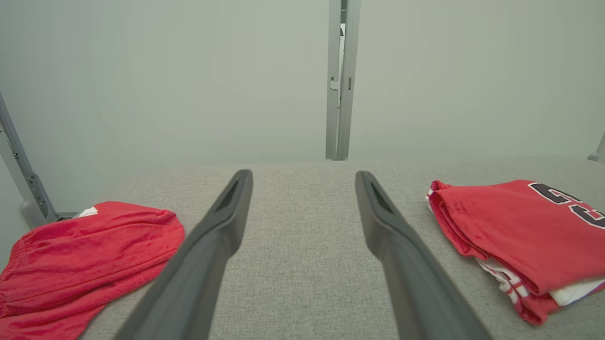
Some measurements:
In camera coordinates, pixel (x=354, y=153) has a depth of 34.5 inches.
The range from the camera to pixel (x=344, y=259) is 11.6 inches.
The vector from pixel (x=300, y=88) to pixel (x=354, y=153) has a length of 11.1 inches.
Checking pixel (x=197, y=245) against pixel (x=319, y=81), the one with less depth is pixel (x=197, y=245).
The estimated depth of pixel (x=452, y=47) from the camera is 29.4 inches.
